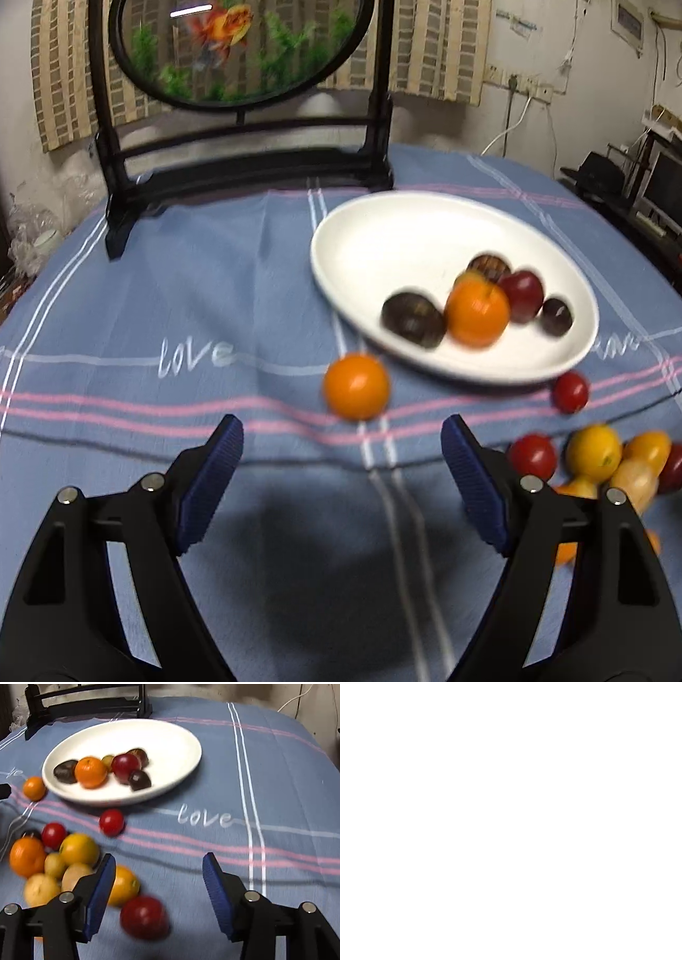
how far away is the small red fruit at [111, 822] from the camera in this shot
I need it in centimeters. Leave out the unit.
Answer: 21.5
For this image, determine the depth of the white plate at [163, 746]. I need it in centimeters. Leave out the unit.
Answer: 34.4
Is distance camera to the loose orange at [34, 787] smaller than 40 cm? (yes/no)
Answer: Yes
